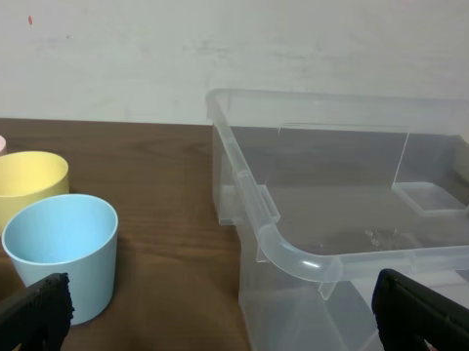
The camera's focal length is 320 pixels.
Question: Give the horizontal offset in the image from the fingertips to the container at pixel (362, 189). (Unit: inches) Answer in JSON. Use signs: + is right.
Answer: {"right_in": 8.4}

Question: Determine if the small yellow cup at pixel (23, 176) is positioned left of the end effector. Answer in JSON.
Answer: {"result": true}

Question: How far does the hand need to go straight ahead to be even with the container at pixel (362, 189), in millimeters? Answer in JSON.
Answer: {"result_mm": 336}

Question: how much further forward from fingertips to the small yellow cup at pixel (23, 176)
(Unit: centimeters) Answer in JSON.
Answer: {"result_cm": 21.0}

